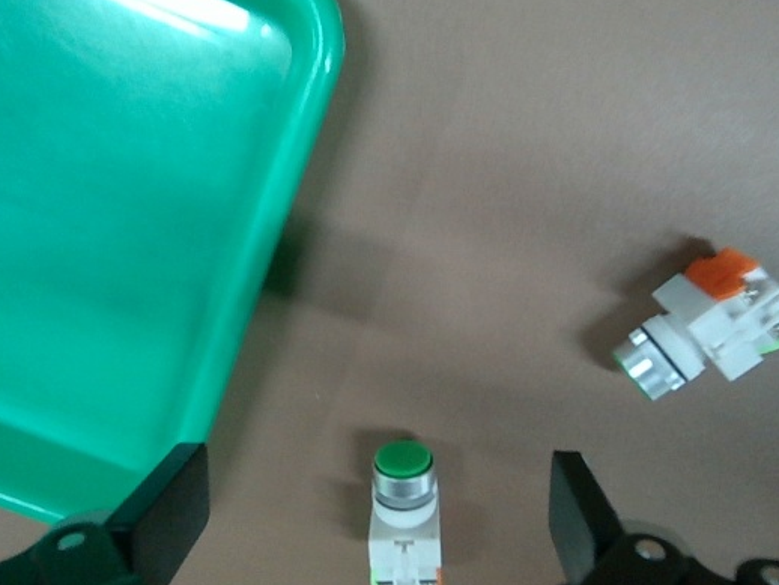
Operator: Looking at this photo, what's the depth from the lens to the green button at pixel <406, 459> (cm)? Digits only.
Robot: 24.7
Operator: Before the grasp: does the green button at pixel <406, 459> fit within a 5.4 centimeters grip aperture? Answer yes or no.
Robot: yes
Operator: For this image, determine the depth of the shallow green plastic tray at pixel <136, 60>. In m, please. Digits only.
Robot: 0.220
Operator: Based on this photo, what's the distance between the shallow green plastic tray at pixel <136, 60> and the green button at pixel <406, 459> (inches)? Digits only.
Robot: 7.6
